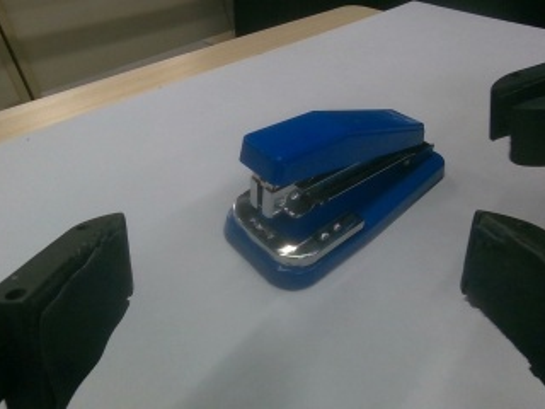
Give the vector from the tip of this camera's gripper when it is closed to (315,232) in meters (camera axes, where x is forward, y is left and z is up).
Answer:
(0.055, -0.014, -0.005)

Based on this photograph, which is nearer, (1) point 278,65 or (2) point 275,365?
(2) point 275,365

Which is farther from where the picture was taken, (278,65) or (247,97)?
(278,65)

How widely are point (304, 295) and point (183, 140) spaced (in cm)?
14.3

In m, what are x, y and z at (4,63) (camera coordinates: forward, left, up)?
(1.095, 0.823, 0.431)

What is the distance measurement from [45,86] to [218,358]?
1.38 metres

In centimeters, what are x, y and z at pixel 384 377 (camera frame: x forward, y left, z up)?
(13.8, -4.1, -6.4)

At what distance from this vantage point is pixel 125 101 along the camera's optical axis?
291mm

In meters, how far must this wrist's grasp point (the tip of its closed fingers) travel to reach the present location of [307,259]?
0.05

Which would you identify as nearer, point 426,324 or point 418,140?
point 426,324

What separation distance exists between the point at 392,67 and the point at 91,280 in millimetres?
341

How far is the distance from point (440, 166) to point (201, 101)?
180 mm

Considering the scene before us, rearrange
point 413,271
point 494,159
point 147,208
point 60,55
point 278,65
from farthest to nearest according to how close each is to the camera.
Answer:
point 60,55 > point 278,65 > point 494,159 > point 147,208 > point 413,271

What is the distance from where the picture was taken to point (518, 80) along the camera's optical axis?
0.472 ft

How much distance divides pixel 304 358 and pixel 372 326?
3.2 centimetres

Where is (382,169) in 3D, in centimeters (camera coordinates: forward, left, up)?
(19.6, -5.7, 1.8)

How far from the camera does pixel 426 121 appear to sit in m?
0.27

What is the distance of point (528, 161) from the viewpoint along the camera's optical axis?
0.13 m

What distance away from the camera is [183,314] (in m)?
0.15

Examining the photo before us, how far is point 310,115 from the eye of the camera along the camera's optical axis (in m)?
0.17

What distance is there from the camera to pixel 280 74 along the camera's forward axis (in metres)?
0.33

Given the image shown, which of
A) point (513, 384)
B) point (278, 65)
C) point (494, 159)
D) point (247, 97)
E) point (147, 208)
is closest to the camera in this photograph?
point (513, 384)

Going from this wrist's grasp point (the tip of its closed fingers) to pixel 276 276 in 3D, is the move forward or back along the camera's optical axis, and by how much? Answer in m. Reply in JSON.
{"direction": "forward", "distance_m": 0.049}

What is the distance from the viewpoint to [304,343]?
147 millimetres

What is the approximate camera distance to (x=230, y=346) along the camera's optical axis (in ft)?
0.48

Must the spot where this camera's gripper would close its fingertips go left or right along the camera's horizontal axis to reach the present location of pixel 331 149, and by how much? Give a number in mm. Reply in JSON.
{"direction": "right", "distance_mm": 19}

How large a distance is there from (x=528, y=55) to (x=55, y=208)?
0.43m
